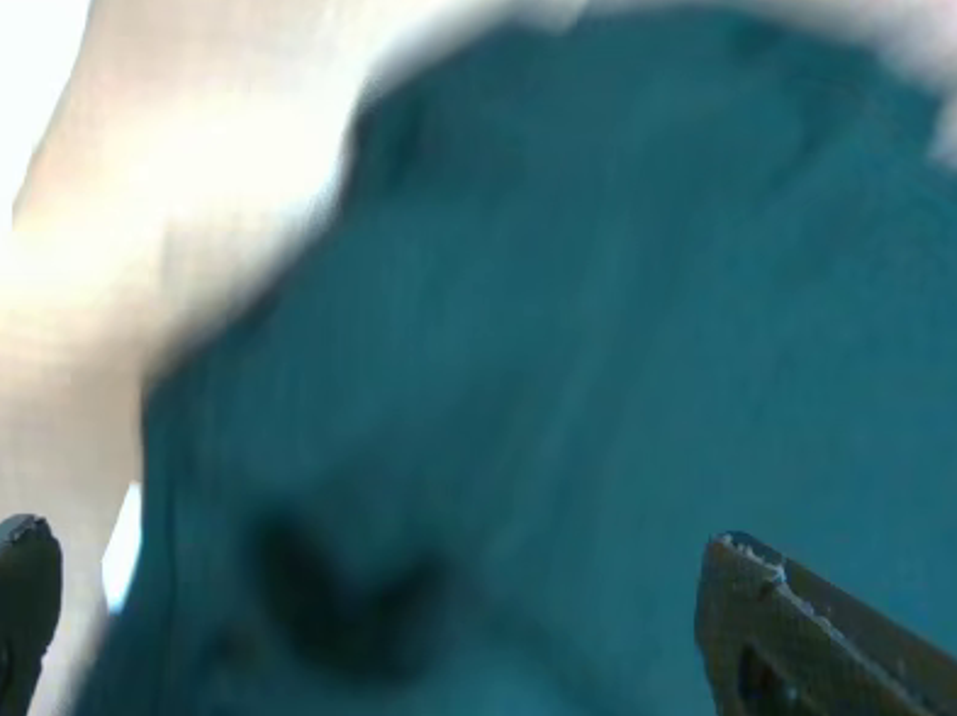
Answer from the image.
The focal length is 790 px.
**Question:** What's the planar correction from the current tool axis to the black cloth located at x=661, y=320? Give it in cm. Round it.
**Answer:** right by 10 and down by 6

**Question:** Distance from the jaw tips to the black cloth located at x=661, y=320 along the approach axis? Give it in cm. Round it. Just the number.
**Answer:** 17

